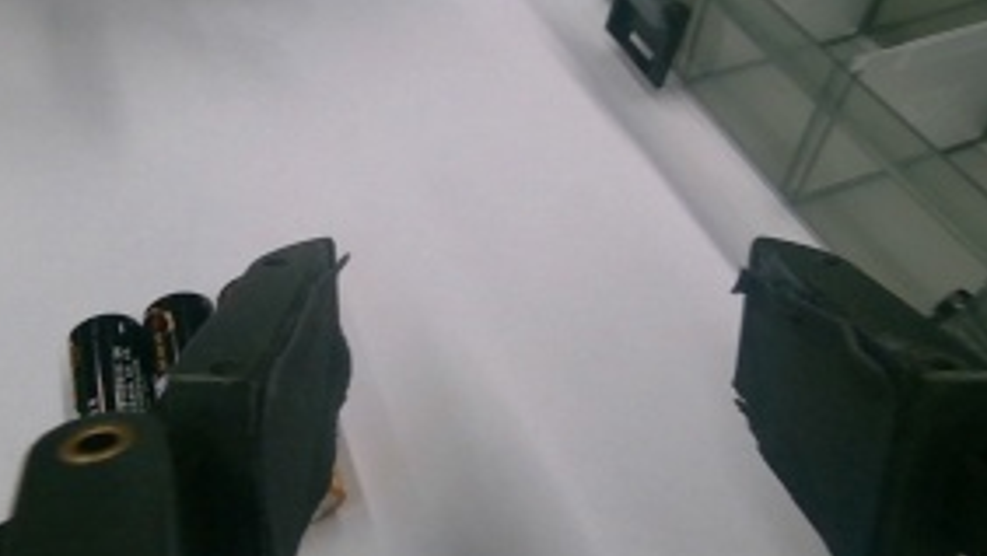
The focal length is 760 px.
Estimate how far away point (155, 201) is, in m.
0.185
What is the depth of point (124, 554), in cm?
5.2
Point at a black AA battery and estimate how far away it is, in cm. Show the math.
Location: (106, 340)
Edge pixels: (71, 367), (148, 361)
Size in the image = sqrt((148 - 71)^2 + (367 - 361)^2) = 77 px
True size: about 1.4 cm
Distance = focal length * true size / size in the image = 760 * 1.4 / 77 = 13.8 cm
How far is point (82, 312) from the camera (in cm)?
16.5
